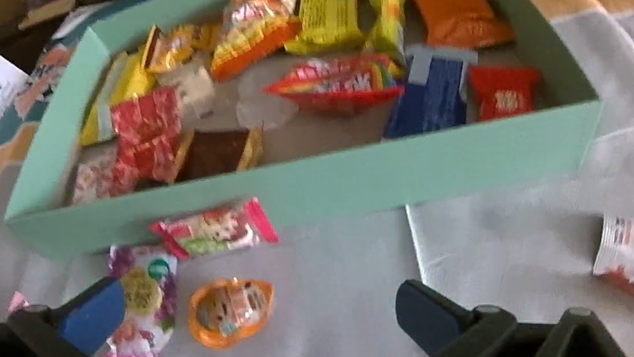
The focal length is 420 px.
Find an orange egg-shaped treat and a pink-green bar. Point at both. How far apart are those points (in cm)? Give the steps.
Orange egg-shaped treat: pixel (229, 309), depth ~ 21.8 cm
Pink-green bar: pixel (215, 232), depth ~ 23.3 cm
Offset across the image ~ 4.1 cm
Depth offset = 23.3 - 21.8 = 1.5 cm
Distance = sqrt(offset across the image**2 + depth offset**2) = sqrt(4.1**2 + 1.5**2) = 4.4 cm
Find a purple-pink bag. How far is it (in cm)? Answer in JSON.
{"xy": [144, 306], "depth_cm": 24.4}
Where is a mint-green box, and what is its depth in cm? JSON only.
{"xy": [300, 181], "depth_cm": 21.5}
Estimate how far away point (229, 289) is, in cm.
22.5
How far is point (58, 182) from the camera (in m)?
0.33
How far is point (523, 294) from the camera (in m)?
0.18
